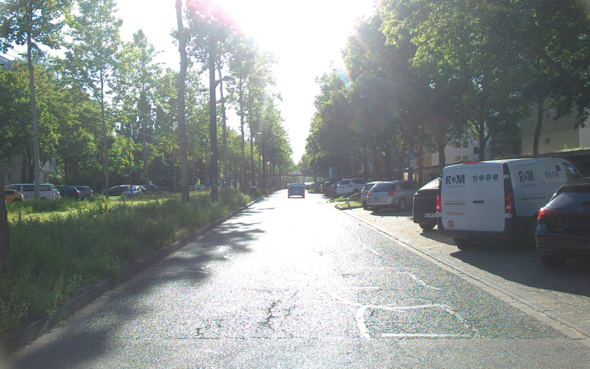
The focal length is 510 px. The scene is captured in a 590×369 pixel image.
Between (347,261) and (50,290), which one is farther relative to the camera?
(347,261)

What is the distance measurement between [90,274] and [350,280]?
12.8 feet

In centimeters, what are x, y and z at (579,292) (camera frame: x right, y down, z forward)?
(382, 138, 686)

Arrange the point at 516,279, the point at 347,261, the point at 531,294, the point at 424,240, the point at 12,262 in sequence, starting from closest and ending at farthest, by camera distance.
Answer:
1. the point at 12,262
2. the point at 531,294
3. the point at 516,279
4. the point at 347,261
5. the point at 424,240

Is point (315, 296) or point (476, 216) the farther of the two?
point (476, 216)

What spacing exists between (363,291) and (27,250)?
15.6 feet

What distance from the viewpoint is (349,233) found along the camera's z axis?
15.4 m

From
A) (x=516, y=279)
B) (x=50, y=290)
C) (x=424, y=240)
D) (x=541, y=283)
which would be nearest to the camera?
(x=50, y=290)

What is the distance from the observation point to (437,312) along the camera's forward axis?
6.19 meters

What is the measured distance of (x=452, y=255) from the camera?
414 inches

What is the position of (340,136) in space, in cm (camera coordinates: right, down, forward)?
(629, -632, 6984)

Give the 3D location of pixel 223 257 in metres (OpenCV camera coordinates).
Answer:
(-1.46, 1.43, 10.53)

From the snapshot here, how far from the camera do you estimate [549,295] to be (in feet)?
22.5

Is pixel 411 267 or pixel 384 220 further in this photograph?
pixel 384 220

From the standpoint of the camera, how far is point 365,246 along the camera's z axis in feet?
41.3

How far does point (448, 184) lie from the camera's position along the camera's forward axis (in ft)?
37.2

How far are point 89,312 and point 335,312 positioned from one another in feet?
9.66

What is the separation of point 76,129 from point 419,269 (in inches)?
2574

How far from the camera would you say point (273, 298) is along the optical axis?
6808 millimetres

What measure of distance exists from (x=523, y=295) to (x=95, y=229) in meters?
8.26

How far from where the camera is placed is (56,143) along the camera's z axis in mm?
53480

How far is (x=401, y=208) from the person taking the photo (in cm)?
2469

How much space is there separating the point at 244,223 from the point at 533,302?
44.5 feet
